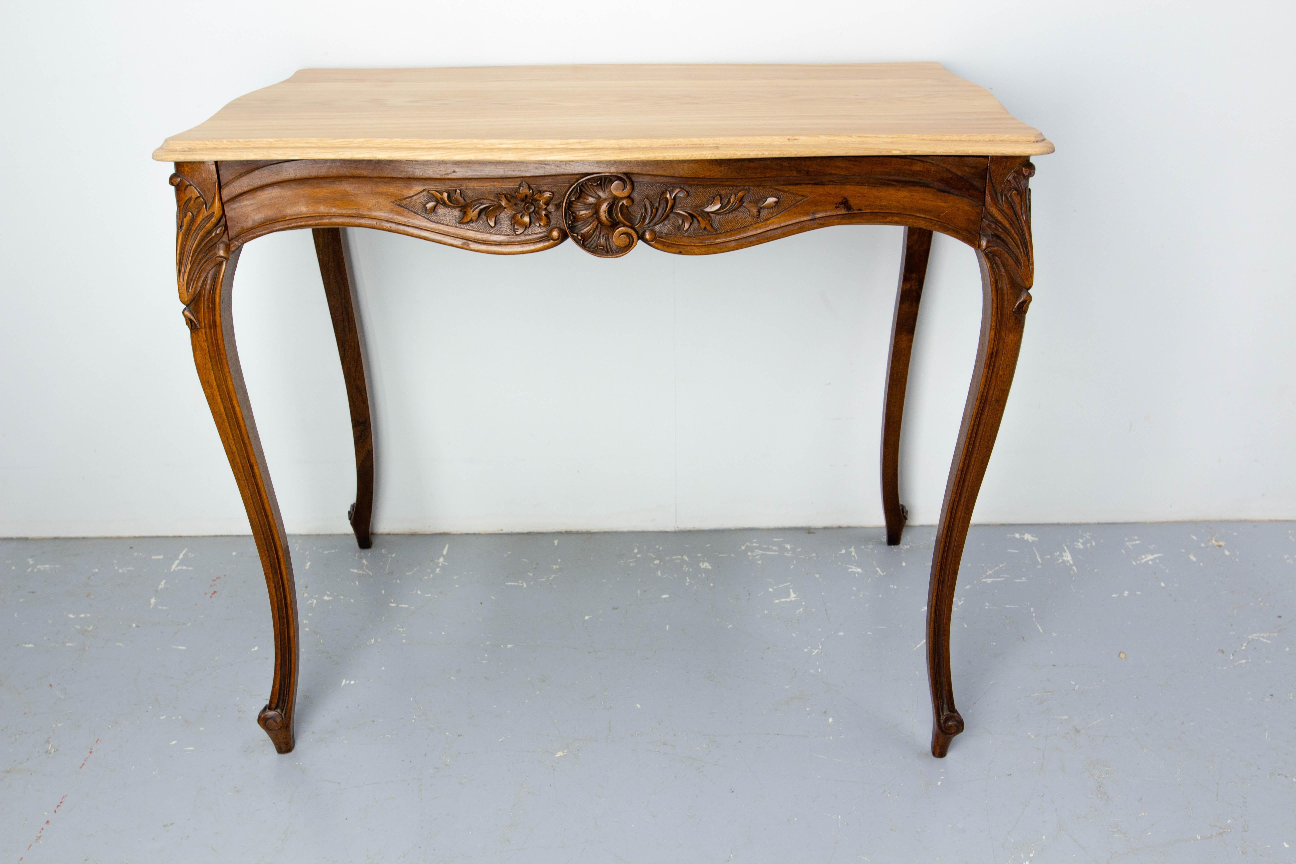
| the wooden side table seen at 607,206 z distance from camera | 48.6 in |
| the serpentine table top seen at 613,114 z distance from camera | 51.0 in |
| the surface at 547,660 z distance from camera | 66.4 in |
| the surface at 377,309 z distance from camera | 71.5 in |
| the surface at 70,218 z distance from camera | 69.0 in |
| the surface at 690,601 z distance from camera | 71.1 in |
